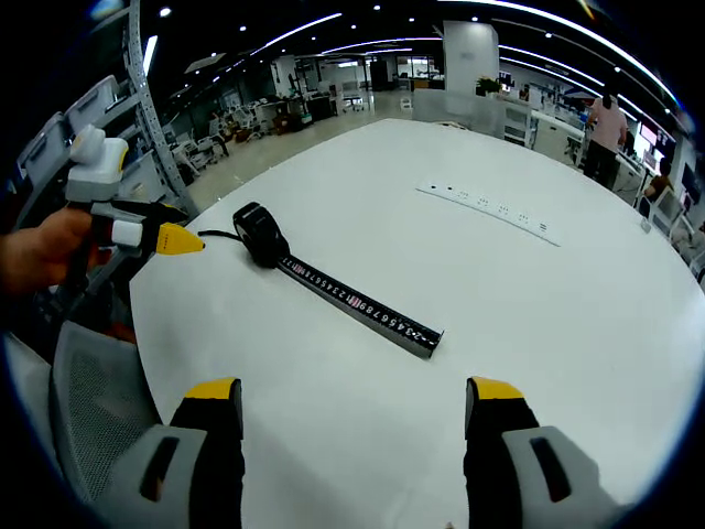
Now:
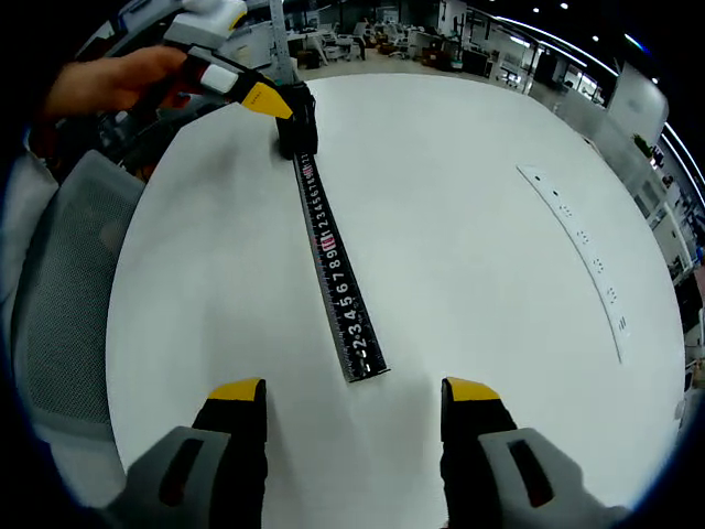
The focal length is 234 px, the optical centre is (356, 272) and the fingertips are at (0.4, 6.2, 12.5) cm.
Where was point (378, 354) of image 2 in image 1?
[431, 332]
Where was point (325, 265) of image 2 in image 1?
[365, 313]
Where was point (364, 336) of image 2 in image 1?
[417, 331]
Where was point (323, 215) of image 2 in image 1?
[337, 289]
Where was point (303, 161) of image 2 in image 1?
[288, 264]
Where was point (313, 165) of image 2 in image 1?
[300, 263]
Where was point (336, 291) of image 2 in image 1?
[383, 321]
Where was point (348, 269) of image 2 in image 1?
[381, 306]
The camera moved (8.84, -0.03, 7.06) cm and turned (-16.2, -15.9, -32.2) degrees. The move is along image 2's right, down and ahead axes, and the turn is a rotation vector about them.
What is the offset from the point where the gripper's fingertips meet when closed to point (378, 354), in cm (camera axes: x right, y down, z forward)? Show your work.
Same point in image 1: (431, 332)
Lens distortion: small
With the camera's turn undone = (431, 332) rotated by (16.2, 15.9, 32.2) degrees = (471, 321)
Disparity in x = 471 - 378 = 93 px
Pixels from centre = 471 - 356 = 115 px
Depth = (focal length * move right - pixels from centre * move ahead) / disparity = (234 * 8.84 - 115 * 7.06) / 93 = (2068.56 - 811.9) / 93 = 1256.66 / 93 = 13.5 cm
Right of the camera ~ 1.3 cm
Down from the camera ~ 5.0 cm
Offset = (right, down, depth) - fingertips = (1.3, 5.0, 13.5) - (0.4, 6.2, 12.5) = (0.9, -1.2, 1.0) cm
Between the fingers? maybe
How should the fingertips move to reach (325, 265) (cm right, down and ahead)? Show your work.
Same point in image 1: (365, 313)
Lens distortion: small
With the camera's turn undone = (365, 313) rotated by (16.2, 15.9, 32.2) degrees = (423, 267)
Disparity in x = 423 - 325 = 98 px
Pixels from centre = 423 - 356 = 67 px
Depth = (focal length * move right - pixels from centre * move ahead) / disparity = (234 * 8.84 - 67 * 7.06) / 98 = (2068.56 - 473.02) / 98 = 1595.54 / 98 = 16.3 cm
Right of the camera = (x - centre x) * depth / focal length = (325 - 356) * 16.3 / 234 = -2.2 cm
Down from the camera = (y - centre y) * depth / focal length = (265 - 272) * 16.3 / 234 = -0.5 cm
Offset = (right, down, depth) - fingertips = (-2.2, -0.5, 16.3) - (0.4, 6.2, 12.5) = (-2.6, -6.7, 3.8) cm
Between the fingers? no
